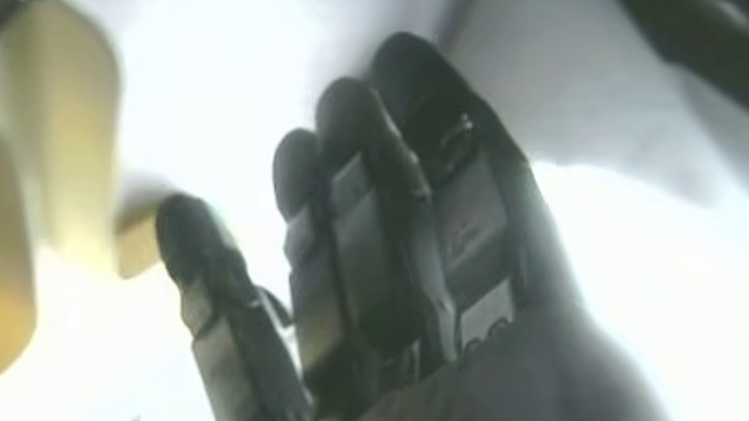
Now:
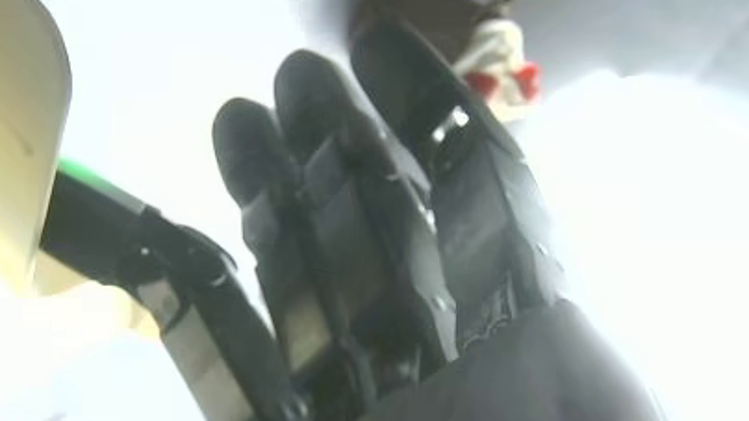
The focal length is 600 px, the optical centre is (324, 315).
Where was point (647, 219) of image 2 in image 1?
[585, 275]
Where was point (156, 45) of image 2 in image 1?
[223, 171]
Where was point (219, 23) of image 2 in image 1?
[264, 149]
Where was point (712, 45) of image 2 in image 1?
[627, 146]
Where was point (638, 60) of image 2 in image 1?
[571, 155]
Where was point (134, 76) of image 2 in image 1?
[206, 194]
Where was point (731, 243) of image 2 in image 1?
[652, 294]
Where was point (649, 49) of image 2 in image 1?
[579, 147]
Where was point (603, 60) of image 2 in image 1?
[544, 153]
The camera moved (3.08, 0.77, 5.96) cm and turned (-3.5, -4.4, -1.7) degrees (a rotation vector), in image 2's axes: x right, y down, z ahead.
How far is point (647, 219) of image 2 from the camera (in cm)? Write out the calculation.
Same point in image 1: (585, 275)
Lens distortion: small
Corrected for the turn = (585, 275) rotated by (3.5, 4.4, 1.7) degrees = (645, 245)
Parallax in y = 245 - 219 = 26 px
Pixels from centre = 245 - 315 = -70 px
Depth = (focal length · move down - pixels from centre · move ahead) / parallax = (600 · 0.77 - (-70) · 5.96) / 26 = (462 - (-417.2)) / 26 = 879.2 / 26 = 33.8 cm
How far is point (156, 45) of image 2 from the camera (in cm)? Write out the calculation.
Same point in image 1: (223, 171)
Lens distortion: small
Corrected for the turn = (223, 171) rotated by (3.5, 4.4, 1.7) degrees = (273, 131)
Parallax in x = 273 - 156 = 117 px
Pixels from centre = 273 - 324 = -51 px
Depth = (focal length · move right - pixels from centre · move ahead) / parallax = (600 · 3.08 - (-51) · 5.96) / 117 = (1848 - (-303.96)) / 117 = 2151.96 / 117 = 18.4 cm
